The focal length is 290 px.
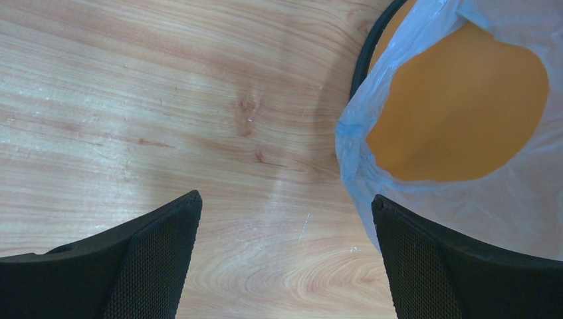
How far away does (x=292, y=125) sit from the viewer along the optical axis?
21.0 centimetres

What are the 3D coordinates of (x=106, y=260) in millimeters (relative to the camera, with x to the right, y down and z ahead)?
(-45, 26, 73)

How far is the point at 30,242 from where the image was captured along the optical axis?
16.6cm

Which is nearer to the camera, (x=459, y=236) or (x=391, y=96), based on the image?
(x=459, y=236)

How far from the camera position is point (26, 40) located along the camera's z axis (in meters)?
0.155

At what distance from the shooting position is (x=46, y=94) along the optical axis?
16.0 cm

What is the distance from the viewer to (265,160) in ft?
0.679

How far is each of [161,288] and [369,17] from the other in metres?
0.225

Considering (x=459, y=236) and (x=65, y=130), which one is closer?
(x=459, y=236)

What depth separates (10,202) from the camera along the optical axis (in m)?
0.161

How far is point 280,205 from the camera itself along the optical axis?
0.704 feet

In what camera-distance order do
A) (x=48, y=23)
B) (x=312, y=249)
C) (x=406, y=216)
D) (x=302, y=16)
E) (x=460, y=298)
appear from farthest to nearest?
(x=312, y=249) > (x=302, y=16) > (x=48, y=23) > (x=406, y=216) > (x=460, y=298)

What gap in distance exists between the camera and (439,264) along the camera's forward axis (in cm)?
8.3

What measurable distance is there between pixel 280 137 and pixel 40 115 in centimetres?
14.3

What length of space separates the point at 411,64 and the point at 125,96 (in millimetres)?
203

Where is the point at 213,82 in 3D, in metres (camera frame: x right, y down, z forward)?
(-0.044, -0.051, 0.189)

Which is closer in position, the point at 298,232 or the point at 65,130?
the point at 65,130

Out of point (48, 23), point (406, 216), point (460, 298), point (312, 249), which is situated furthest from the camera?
point (312, 249)

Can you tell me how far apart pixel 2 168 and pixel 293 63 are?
0.183 metres

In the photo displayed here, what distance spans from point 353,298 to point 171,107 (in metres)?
0.213

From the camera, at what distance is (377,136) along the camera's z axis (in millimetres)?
224

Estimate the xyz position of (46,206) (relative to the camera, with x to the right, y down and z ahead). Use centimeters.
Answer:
(-13.6, 2.7, 16.6)

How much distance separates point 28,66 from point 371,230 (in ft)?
0.829
